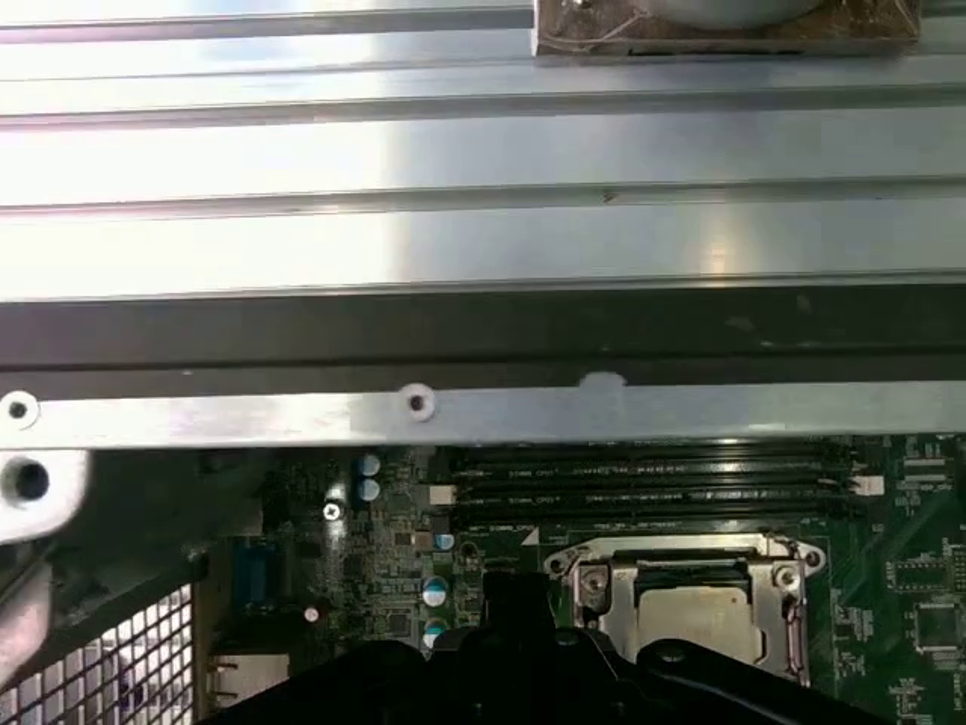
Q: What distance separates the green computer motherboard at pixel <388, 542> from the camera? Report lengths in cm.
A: 22.0 cm
